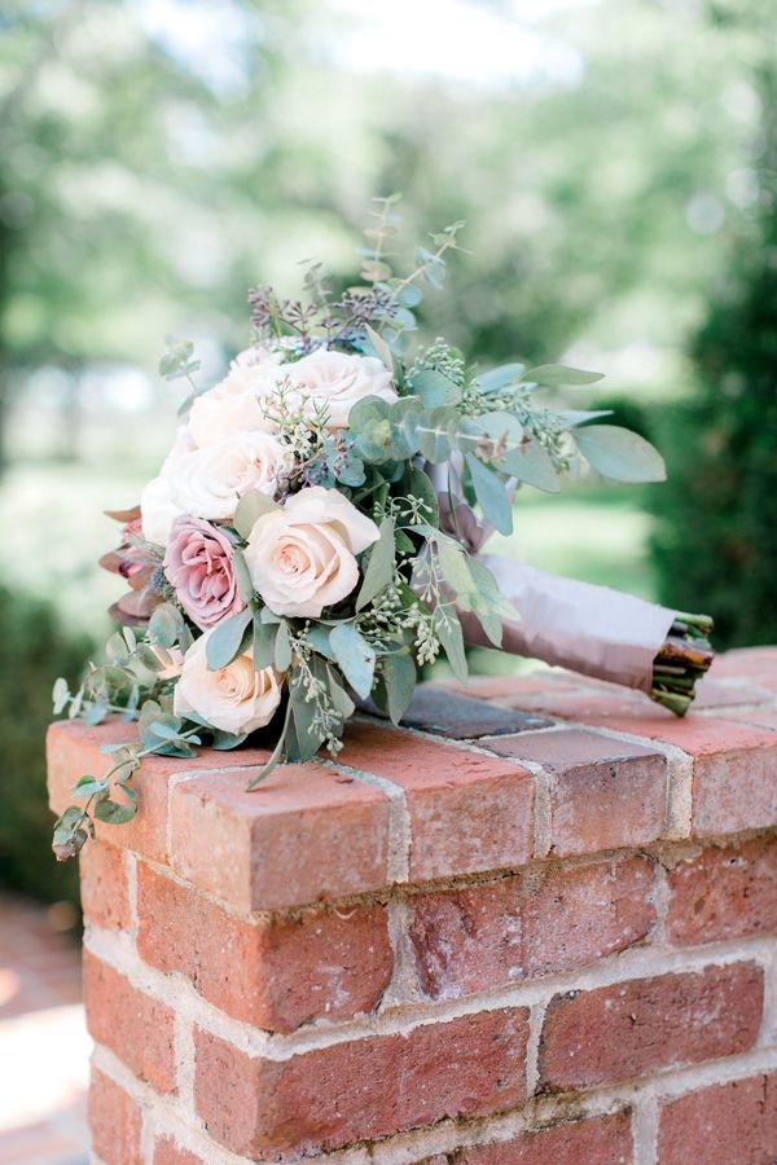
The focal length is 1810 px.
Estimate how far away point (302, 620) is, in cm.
108.5
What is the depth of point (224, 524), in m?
1.101
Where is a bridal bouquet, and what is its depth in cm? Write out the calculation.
Pixel: (345, 536)
Edges: (55, 831), (593, 376)
Size in pixels = sqrt((593 - 55)**2 + (831 - 376)**2) = 705 px
Real size ~ 42.8 cm
Distance = focal length * real size / size in pixels = 1810 * 42.8 / 705 = 109.9 cm
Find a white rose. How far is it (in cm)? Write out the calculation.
Pixel: (308, 552)
Edges: (266, 602), (350, 502)
Size in pixels = sqrt((350 - 266)**2 + (602 - 502)**2) = 131 px
Real size ~ 7.7 cm
Distance = focal length * real size / size in pixels = 1810 * 7.7 / 131 = 106.4 cm
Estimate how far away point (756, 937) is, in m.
1.192
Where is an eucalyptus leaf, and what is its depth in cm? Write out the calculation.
Pixel: (619, 453)
Edges: (573, 432), (666, 474)
Size in pixels = sqrt((666 - 573)**2 + (474 - 432)**2) = 102 px
Real size ~ 6.6 cm
Distance = focal length * real size / size in pixels = 1810 * 6.6 / 102 = 117.1 cm
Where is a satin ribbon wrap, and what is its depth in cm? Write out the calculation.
Pixel: (557, 607)
Edges: (427, 470), (650, 675)
Size in pixels = sqrt((650 - 427)**2 + (675 - 470)**2) = 303 px
Real size ~ 20.3 cm
Distance = focal length * real size / size in pixels = 1810 * 20.3 / 303 = 121.3 cm
